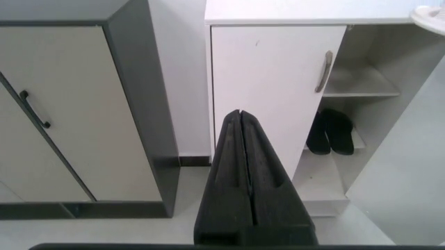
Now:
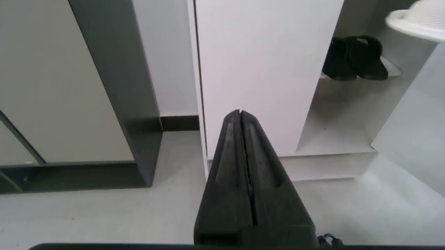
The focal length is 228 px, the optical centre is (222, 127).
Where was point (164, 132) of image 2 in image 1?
[181, 167]
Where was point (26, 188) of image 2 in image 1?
[78, 215]
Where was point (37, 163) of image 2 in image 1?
[91, 201]
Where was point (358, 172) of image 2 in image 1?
[338, 212]
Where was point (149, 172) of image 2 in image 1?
[170, 203]
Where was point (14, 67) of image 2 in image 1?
[90, 149]
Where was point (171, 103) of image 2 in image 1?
[188, 144]
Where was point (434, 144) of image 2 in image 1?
[386, 204]
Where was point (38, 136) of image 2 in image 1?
[95, 185]
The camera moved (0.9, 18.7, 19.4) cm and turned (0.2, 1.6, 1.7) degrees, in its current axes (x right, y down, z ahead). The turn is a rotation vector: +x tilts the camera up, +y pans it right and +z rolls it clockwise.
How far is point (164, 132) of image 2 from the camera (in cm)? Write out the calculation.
Match in image 1: (181, 167)
Lens distortion: small
Corrected for the turn = (181, 167) rotated by (-0.2, -1.6, -1.7) degrees = (176, 169)
Parallax in y = 169 - 132 = 37 px
Pixels from centre = 169 - 127 = 42 px
Depth = (focal length * move down - pixels from centre * move ahead) / parallax = (228 * 18.7 - 42 * 19.4) / 37 = (4263.6 - 814.8) / 37 = 3448.8 / 37 = 93.2 cm
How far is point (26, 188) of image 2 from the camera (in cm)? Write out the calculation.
Match in image 1: (78, 215)
Lens distortion: small
Corrected for the turn = (78, 215) rotated by (-0.2, -1.6, -1.7) degrees = (71, 222)
Parallax in x = 71 - 26 = 45 px
Pixels from centre = 71 - 222 = -151 px
Depth = (focal length * move right - pixels from centre * move ahead) / parallax = (228 * 0.9 - (-151) * 19.4) / 45 = (205.2 - (-2929.4)) / 45 = 3134.6 / 45 = 69.7 cm
